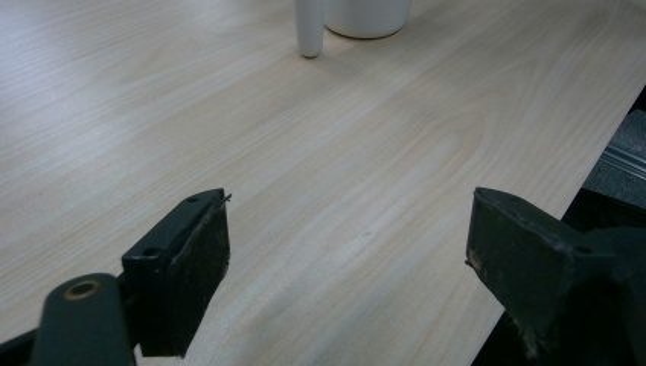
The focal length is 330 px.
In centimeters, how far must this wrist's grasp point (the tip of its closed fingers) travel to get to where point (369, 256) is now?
3.6

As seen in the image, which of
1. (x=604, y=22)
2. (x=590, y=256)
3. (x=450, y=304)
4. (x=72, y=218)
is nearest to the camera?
(x=590, y=256)

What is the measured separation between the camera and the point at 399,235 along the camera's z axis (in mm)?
145

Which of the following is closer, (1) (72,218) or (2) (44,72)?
(1) (72,218)

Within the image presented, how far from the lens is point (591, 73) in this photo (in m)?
0.224

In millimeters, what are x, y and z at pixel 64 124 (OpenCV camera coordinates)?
(-147, -34, 187)

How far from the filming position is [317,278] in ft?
0.437

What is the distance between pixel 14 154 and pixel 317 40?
183mm

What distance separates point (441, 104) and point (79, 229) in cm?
20.0

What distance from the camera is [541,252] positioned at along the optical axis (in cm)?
7.0

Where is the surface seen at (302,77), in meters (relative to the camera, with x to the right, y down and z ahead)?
(-0.014, -0.070, 0.216)

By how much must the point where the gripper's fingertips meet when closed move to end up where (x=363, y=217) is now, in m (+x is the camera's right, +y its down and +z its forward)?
(0.009, 0.008, 0.037)

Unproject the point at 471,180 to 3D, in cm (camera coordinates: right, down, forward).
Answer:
(7.4, -0.1, 16.5)

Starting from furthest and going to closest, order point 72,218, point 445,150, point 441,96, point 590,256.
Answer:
point 441,96 → point 445,150 → point 72,218 → point 590,256

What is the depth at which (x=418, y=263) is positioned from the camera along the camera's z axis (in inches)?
5.42

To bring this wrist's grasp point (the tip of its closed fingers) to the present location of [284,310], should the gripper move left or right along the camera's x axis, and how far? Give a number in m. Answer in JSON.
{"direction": "left", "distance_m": 0.024}

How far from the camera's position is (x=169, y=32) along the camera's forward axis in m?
0.250

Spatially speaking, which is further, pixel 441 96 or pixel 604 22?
pixel 604 22

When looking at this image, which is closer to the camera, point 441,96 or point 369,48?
point 441,96

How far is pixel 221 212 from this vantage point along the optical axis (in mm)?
94

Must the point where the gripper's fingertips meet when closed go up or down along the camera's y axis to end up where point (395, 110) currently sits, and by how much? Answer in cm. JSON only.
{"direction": "up", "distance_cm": 5.1}

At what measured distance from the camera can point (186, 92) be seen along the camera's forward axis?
0.205 m

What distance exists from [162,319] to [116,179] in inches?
4.84

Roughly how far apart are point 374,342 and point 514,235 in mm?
66

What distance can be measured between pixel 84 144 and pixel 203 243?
0.144 m

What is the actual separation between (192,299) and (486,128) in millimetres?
177

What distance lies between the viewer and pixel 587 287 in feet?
0.210
